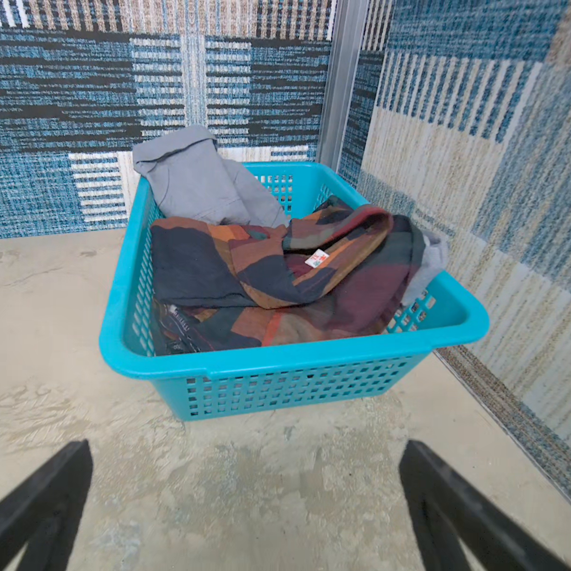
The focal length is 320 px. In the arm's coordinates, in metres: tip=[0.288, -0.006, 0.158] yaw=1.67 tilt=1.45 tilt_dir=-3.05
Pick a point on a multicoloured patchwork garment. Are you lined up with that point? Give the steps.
Multicoloured patchwork garment: pixel (264, 276)
Going straight down, the gripper lands: below the image
Error right in the image ≈ 0.020 m
Error up in the image ≈ 0.184 m
Image right, in the arm's axes = (cos(yaw), sin(yaw)) = (cos(1.67), sin(1.67)) = (-0.099, 0.995)
Image up, in the arm's axes = (-sin(yaw), cos(yaw)) = (-0.995, -0.099)
Move = error right × image right + error up × image up = 0.020 × (-0.099, 0.995) + 0.184 × (-0.995, -0.099) = (-0.185, 0.002) m
Target = tip + move = (0.288, -0.006) + (-0.185, 0.002) = (0.103, -0.004) m
Distance to move = √((-0.185)² + 0.002²) = 0.185 m
Lined up (within 0.02 m)? 0.185 ≥ 0.02, so no
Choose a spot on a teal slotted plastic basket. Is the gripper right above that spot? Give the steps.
Teal slotted plastic basket: pixel (288, 363)
Going straight down, the gripper lands: below the image
Error right in the image ≈ 0.027 m
Error up in the image ≈ 0.079 m
Image right, in the arm's axes = (cos(yaw), sin(yaw)) = (cos(1.67), sin(1.67)) = (-0.099, 0.995)
Image up, in the arm's axes = (-sin(yaw), cos(yaw)) = (-0.995, -0.099)
Move = error right × image right + error up × image up = 0.027 × (-0.099, 0.995) + 0.079 × (-0.995, -0.099) = (-0.081, 0.019) m
Target = tip + move = (0.288, -0.006) + (-0.081, 0.019) = (0.207, 0.013) m
Distance to move = √((-0.081)² + 0.019²) = 0.083 m
Lined up (within 0.02 m)? 0.083 ≥ 0.02, so no
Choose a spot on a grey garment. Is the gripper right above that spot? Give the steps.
Grey garment: pixel (204, 182)
Going straight down, the gripper lands: below the image
Error right in the image ≈ -0.048 m
Error up in the image ≈ 0.371 m
Image right, in the arm's axes = (cos(yaw), sin(yaw)) = (cos(1.67), sin(1.67)) = (-0.099, 0.995)
Image up, in the arm's axes = (-sin(yaw), cos(yaw)) = (-0.995, -0.099)
Move = error right × image right + error up × image up = -0.048 × (-0.099, 0.995) + 0.371 × (-0.995, -0.099) = (-0.364, -0.084) m
Target = tip + move = (0.288, -0.006) + (-0.364, -0.084) = (-0.076, -0.090) m
Distance to move = √((-0.364)² + (-0.084)²) = 0.374 m
Lined up (within 0.02 m)? 0.374 ≥ 0.02, so no
